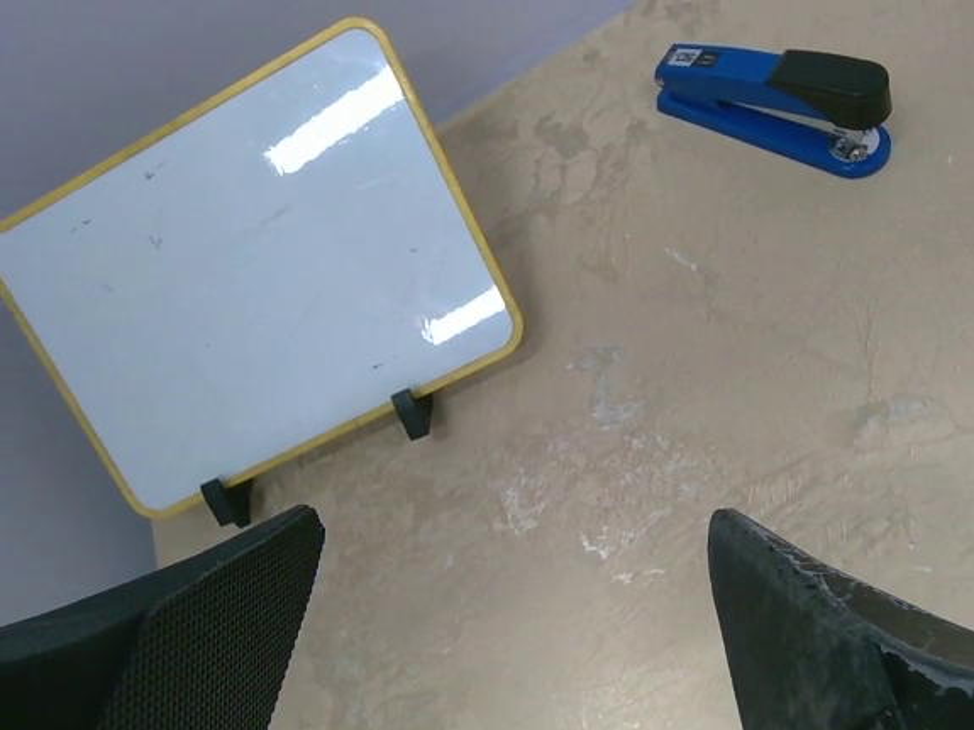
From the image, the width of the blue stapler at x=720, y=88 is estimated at 0.055m.
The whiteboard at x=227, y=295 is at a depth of 0.410m.
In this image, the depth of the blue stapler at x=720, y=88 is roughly 0.401m.
